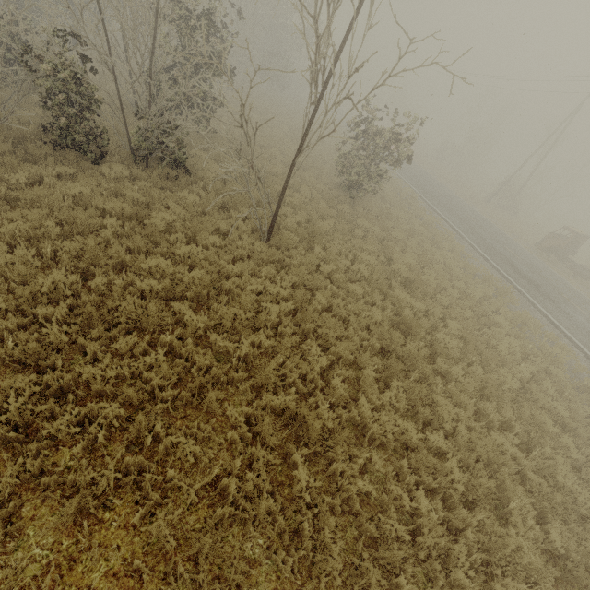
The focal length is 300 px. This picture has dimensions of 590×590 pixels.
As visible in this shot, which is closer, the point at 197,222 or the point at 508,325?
the point at 197,222

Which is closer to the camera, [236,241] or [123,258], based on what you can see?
[123,258]

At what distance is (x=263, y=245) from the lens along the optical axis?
9414 mm

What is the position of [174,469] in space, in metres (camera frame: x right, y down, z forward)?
(-1.82, 2.64, 4.46)

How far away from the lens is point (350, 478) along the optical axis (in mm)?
5031

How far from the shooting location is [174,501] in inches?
165

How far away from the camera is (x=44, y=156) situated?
8.80 m

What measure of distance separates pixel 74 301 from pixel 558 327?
1774 cm

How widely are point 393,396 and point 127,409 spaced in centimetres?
527

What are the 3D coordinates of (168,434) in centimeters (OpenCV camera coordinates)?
(-206, 227, 479)

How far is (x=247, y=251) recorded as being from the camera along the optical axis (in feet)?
29.8

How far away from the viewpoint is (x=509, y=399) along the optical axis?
7.85 meters

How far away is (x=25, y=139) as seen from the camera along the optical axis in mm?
9195

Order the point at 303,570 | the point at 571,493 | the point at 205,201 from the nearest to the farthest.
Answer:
the point at 303,570, the point at 571,493, the point at 205,201

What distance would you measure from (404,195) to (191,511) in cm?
2107

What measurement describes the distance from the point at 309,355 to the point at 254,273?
3165 mm

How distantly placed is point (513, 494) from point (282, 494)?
468cm

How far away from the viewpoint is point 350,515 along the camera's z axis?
484 cm

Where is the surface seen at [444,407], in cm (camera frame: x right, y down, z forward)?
(331, 247, 652)

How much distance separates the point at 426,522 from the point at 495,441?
3116 millimetres

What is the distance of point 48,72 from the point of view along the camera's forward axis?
7434 mm

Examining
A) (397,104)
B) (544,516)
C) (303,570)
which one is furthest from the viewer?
(397,104)

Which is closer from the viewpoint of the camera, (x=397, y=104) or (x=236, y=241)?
(x=236, y=241)
